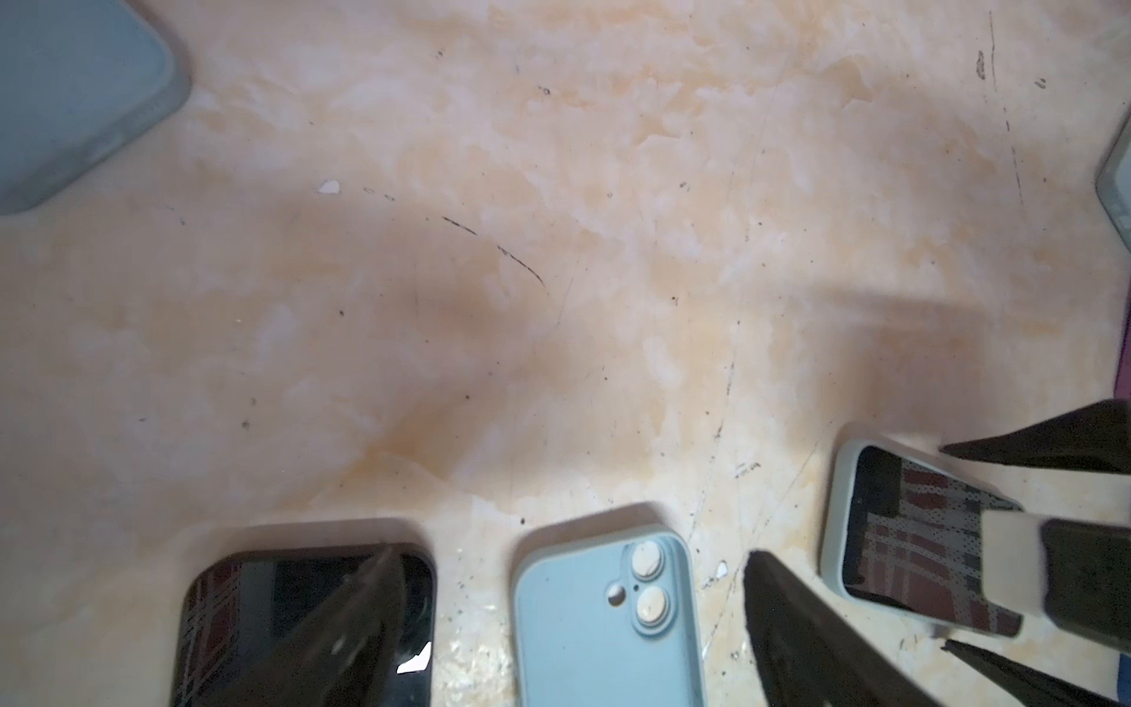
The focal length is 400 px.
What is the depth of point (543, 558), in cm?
14.9
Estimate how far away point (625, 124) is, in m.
0.193
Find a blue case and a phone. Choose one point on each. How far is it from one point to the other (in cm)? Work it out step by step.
Blue case: pixel (594, 658), depth: about 15.8 cm
Phone: pixel (901, 548), depth: about 21.0 cm
Offset in the image plane: about 16.5 cm
Depth offset = 21.0 - 15.8 = 5.2 cm
Distance = sqrt(offset in the image plane^2 + depth offset^2) = sqrt(16.5^2 + 5.2^2) = 17.3 cm
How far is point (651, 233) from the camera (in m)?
0.190
